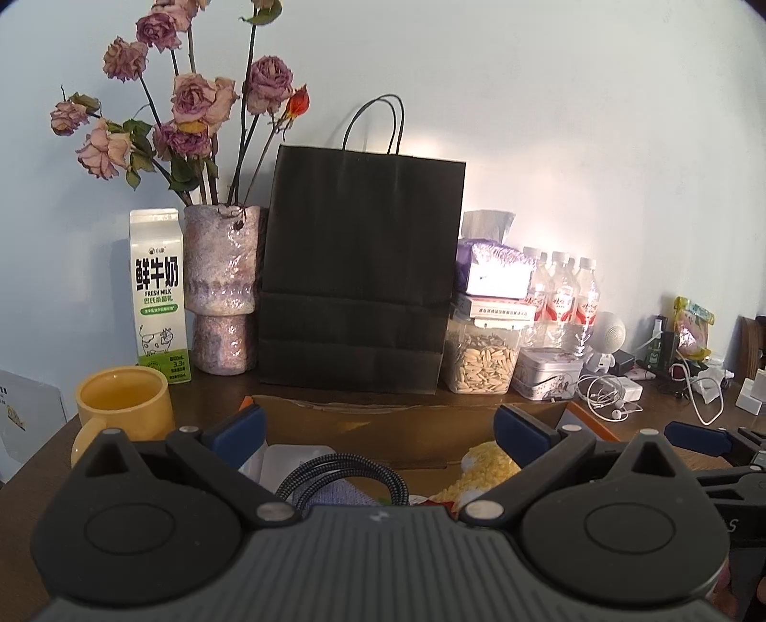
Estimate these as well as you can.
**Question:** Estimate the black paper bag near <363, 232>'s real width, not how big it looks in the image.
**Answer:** approximately 9.8 inches

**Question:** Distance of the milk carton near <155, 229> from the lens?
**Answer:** approximately 14.8 inches

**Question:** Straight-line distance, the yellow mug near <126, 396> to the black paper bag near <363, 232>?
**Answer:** approximately 13.5 inches

